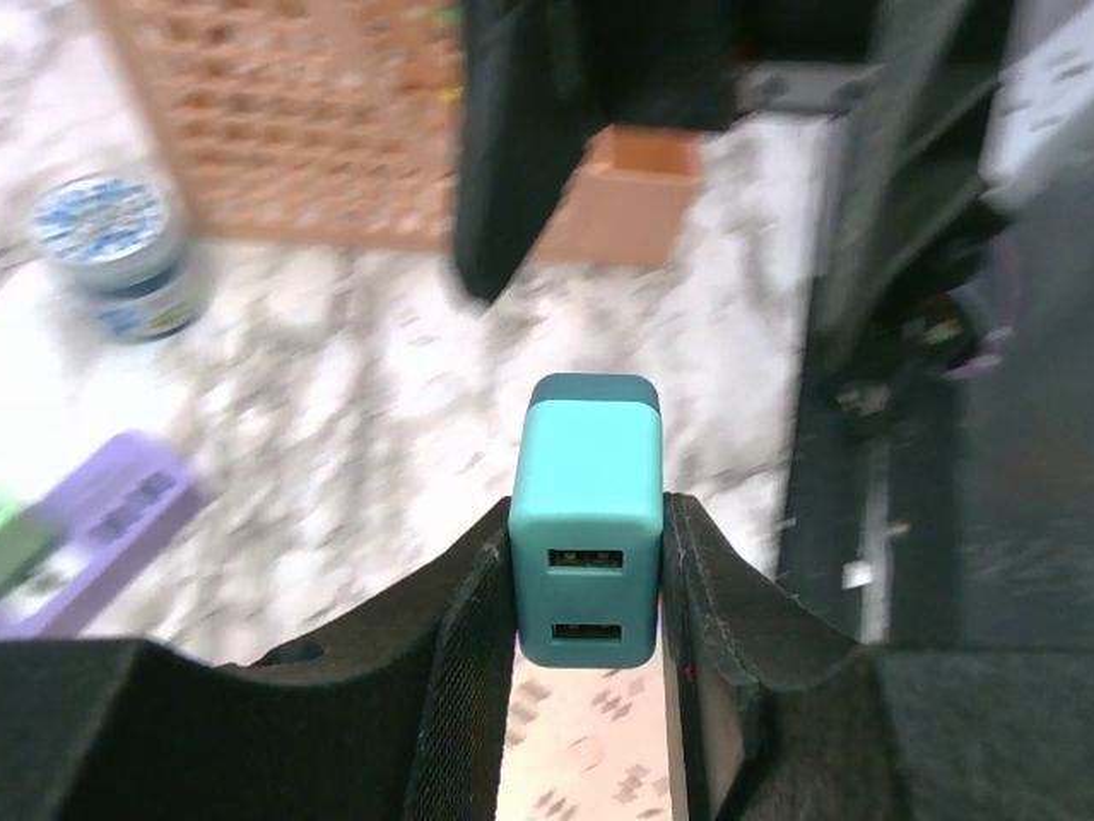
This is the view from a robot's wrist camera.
What's the end-to-end length of the teal cube plug seen at column 583, row 520? Use a full sentence.
Based on the photo, the length of the teal cube plug seen at column 583, row 520 is estimated at 2.2 in.
Estimate the small jar's real width, not how big it looks in the image. Use a full sentence.
From the image, the width of the small jar is estimated at 2.7 in.
Determine the physical width of the teal cube plug seen at column 583, row 520. Use a full sentence.
Edge to edge, the teal cube plug seen at column 583, row 520 spans 1.0 in.
Which one is more in the foreground, the purple power strip or the teal cube plug seen at column 583, row 520? Use a full sentence.
In this photo, of the purple power strip and the teal cube plug seen at column 583, row 520, the one closer to the camera is the teal cube plug.
How far is the teal cube plug seen at column 583, row 520 to the purple power strip seen at column 125, row 500? Use a full sentence.
The distance separating the teal cube plug seen at column 583, row 520 and the purple power strip seen at column 125, row 500 is roughly 13.6 in.
